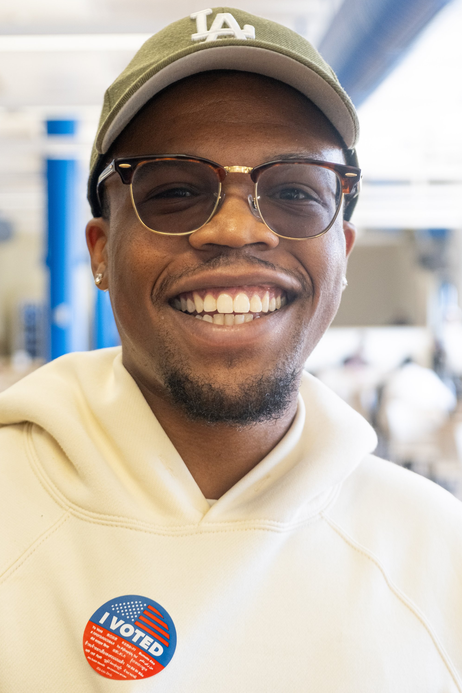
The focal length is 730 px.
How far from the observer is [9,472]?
1.25 metres

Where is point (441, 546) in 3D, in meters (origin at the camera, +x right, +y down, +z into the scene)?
(0.37, 0.35, 1.29)

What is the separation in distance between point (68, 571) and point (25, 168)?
13527 mm

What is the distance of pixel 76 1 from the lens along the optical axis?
6.81m

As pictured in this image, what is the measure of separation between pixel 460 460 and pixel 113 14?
220 inches

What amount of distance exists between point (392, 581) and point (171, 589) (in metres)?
0.38

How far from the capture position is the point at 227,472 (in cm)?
133

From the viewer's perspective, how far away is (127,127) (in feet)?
4.23

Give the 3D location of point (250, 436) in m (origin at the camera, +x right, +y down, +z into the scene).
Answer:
(0.04, 0.16, 1.33)

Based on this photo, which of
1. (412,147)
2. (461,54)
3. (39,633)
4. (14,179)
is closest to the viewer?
(39,633)

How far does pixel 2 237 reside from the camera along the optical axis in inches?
783

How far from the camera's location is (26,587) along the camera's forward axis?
1137mm

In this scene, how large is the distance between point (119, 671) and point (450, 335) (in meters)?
13.2

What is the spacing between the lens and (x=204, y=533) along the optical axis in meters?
1.22

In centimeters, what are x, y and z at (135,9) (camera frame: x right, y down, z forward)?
(-99, -348, 757)

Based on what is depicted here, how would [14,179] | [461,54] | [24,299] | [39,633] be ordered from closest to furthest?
[39,633]
[461,54]
[14,179]
[24,299]

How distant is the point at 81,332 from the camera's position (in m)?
10.5

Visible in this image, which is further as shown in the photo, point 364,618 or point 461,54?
point 461,54

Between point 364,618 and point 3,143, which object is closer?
point 364,618

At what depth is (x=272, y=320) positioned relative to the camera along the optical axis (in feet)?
4.07

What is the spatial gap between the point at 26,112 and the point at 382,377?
19.1ft

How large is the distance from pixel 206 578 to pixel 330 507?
0.27m
